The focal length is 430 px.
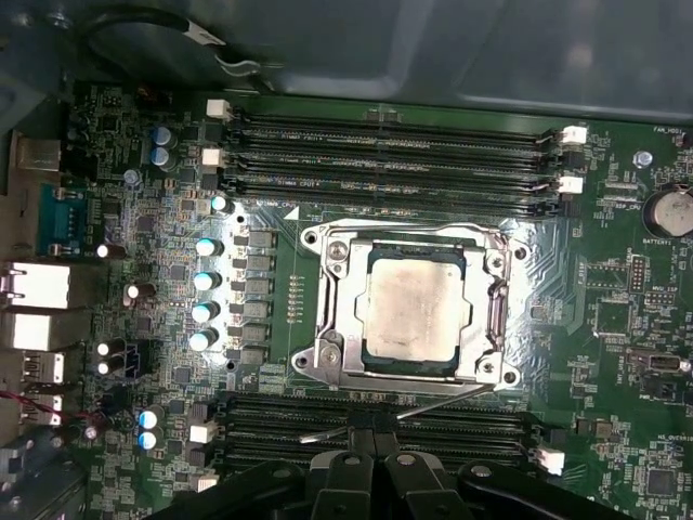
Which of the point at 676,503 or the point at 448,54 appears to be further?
the point at 676,503

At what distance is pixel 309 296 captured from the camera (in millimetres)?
195

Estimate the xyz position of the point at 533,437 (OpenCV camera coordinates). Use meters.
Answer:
(0.082, 0.075, 0.186)

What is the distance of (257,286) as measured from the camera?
0.19 metres

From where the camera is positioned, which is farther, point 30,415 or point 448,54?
point 30,415

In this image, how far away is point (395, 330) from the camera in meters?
0.19

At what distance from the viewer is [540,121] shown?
0.629ft

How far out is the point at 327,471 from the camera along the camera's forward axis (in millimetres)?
105

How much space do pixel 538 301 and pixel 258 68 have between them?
15.9 centimetres

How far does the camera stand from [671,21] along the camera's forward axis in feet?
0.40

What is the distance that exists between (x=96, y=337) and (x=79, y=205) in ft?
0.20

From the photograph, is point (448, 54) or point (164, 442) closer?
point (448, 54)

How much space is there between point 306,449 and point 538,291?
0.13m

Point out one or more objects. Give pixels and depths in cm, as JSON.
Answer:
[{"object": "motherboard", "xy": [618, 326], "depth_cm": 19.6}, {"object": "cpu", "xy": [410, 308], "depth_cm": 18.7}]

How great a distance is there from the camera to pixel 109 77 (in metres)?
0.19

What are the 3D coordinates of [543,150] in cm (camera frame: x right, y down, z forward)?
(8.8, -5.1, 18.9)

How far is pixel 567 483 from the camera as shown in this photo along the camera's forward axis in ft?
0.65

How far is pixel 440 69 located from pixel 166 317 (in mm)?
157
